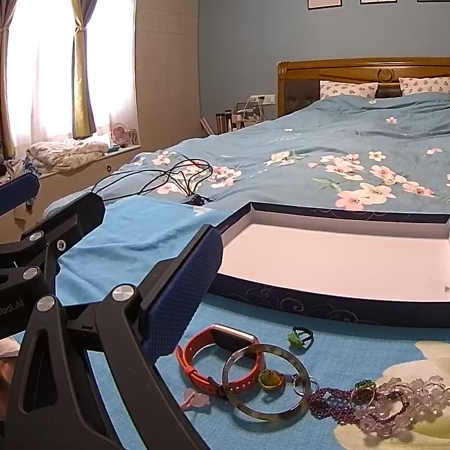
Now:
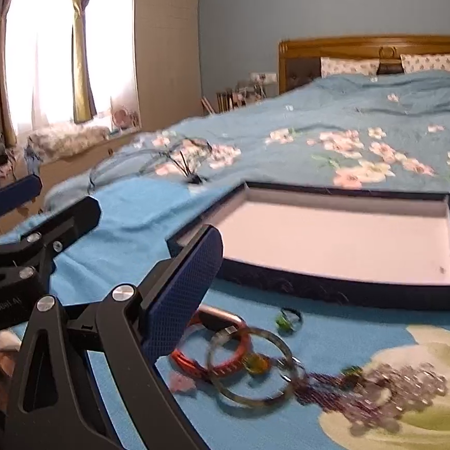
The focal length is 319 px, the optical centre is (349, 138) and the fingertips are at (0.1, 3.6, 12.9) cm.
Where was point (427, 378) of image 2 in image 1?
[437, 390]
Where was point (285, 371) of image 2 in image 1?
[299, 387]
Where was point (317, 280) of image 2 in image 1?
[326, 298]
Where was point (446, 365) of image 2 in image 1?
out of view
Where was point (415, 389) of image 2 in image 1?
[426, 400]
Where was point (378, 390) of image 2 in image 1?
[390, 403]
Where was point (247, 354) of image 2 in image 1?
[261, 371]
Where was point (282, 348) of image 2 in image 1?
[296, 365]
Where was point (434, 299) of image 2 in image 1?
[440, 316]
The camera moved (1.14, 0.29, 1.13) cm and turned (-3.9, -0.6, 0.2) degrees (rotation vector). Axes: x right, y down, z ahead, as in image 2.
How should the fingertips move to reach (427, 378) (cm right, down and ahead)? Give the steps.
In image 1: (437, 390)
Lens distortion: too large to triangulate
Depth by eye ≈ 16.9 cm
Right of the camera ≈ 5.4 cm
Down from the camera ≈ 16.6 cm
From the fingertips = (right, down, depth) − fingertips = (5.4, 16.6, 16.9) − (0.1, 3.6, 12.9) = (5.3, 13.0, 4.0) cm
Between the fingers? no
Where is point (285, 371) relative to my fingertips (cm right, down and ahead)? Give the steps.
In image 1: (299, 387)
Lens distortion: too large to triangulate
Depth by eye ≈ 18.0 cm
Right of the camera ≈ -4.6 cm
Down from the camera ≈ 16.7 cm
From the fingertips = (right, down, depth) − fingertips = (-4.6, 16.7, 18.0) − (0.1, 3.6, 12.9) = (-4.7, 13.1, 5.1) cm
Between the fingers? no
